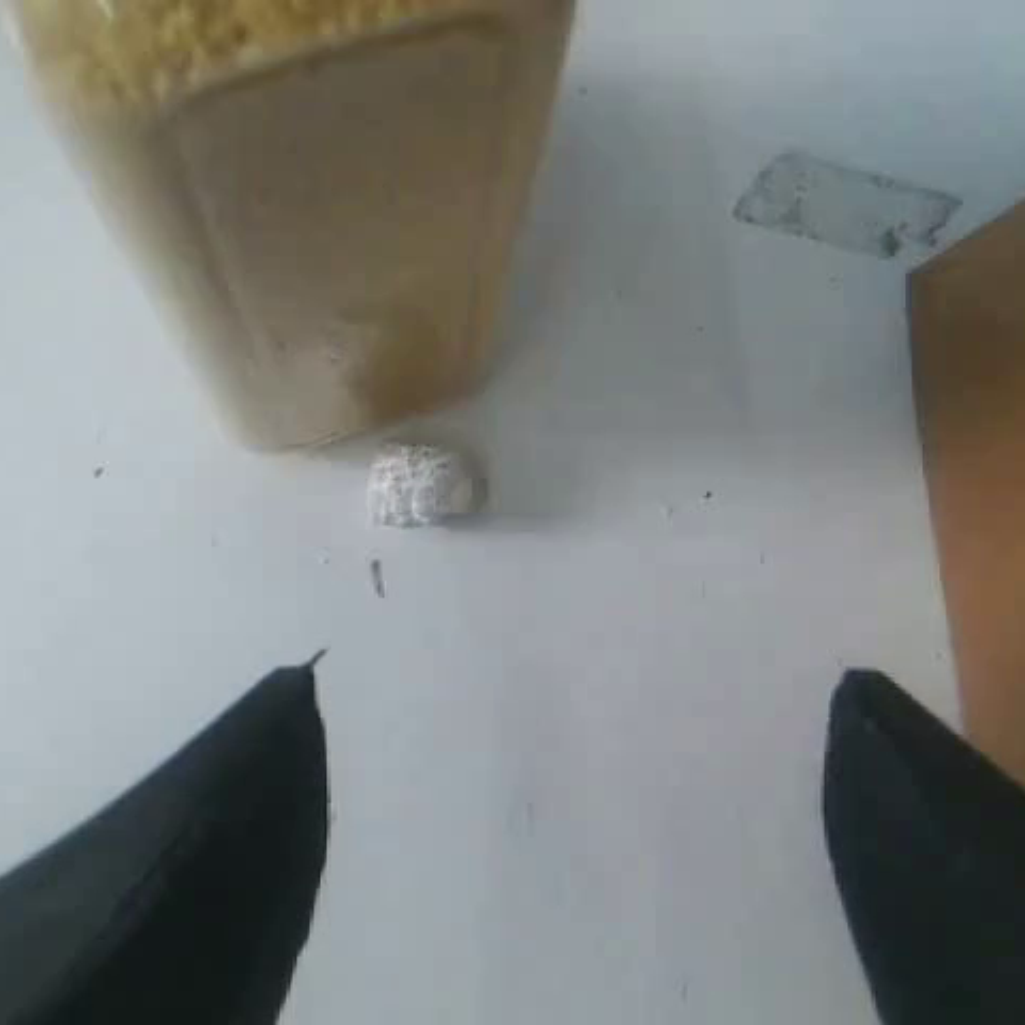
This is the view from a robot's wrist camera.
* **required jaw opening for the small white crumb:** 0.6 inches
